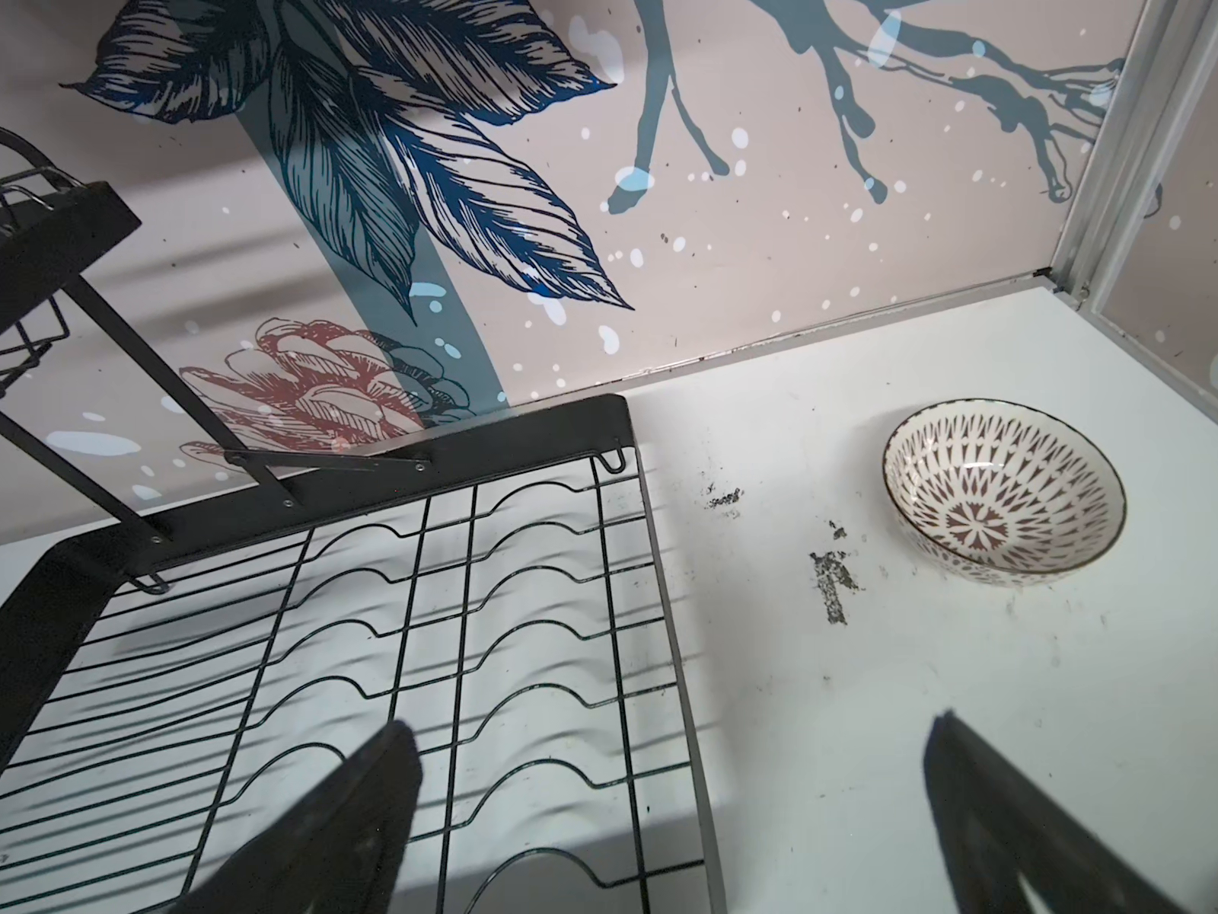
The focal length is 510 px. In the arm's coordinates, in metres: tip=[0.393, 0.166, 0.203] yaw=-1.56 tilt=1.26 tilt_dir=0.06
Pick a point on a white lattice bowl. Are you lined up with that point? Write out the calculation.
White lattice bowl: pixel (1005, 490)
Going straight down, the gripper lands at: (733, 893)
Offset right in the picture ≈ 0.186 m
Offset up in the picture ≈ 0.174 m
Picture right, in the arm's axes = (cos(yaw), sin(yaw)) = (cos(-1.56), sin(-1.56)) = (0.011, -1.000)
Picture up, in the arm's axes = (-sin(yaw), cos(yaw)) = (1.000, 0.011)
Move = offset right · picture right + offset up · picture up = 0.186 · (0.011, -1.000) + 0.174 · (1.000, 0.011) = (0.176, -0.184) m
Goal = tip + move = (0.393, 0.166) + (0.176, -0.184) = (0.569, -0.018) m
Distance to move = √(0.176² + (-0.184)²) = 0.255 m
Lined up (within 0.02 m)? 0.255 ≥ 0.02, so no
